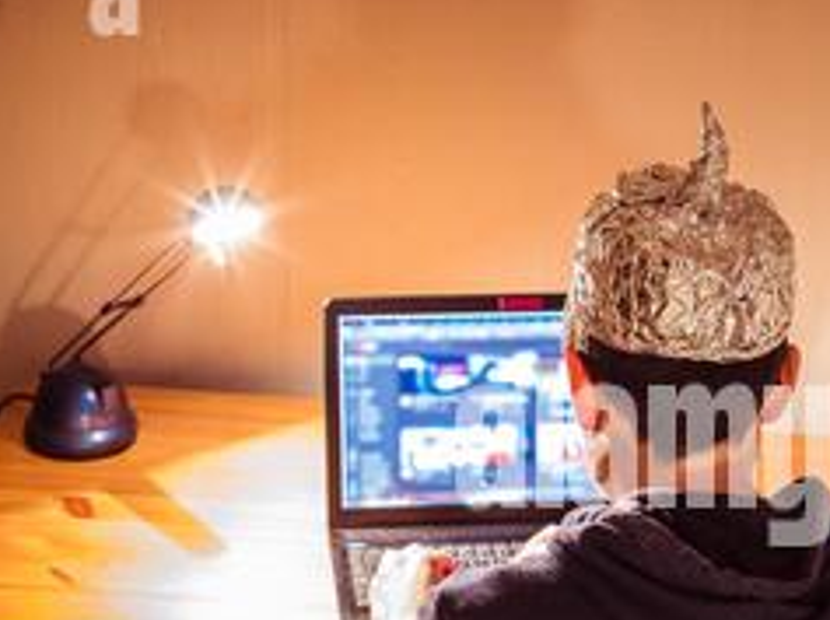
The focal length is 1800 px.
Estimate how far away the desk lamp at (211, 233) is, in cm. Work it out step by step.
Opposite edges: (223, 185), (55, 460)
Actual size ≈ 38.2 cm
Apparent size = √((223 - 55)² + (460 - 185)²) = 322 px
Distance from the camera = focal length · actual size / apparent size = 1800 · 38.2 / 322 = 213.5 cm
